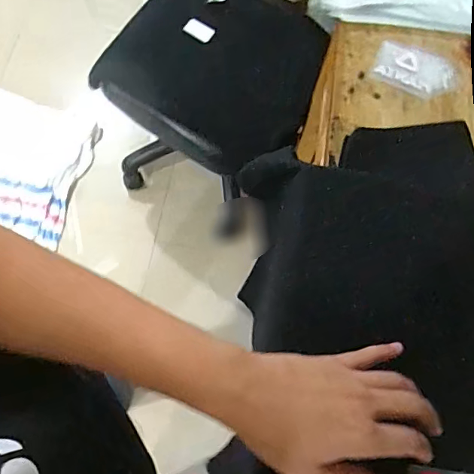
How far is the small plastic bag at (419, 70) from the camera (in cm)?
64.8
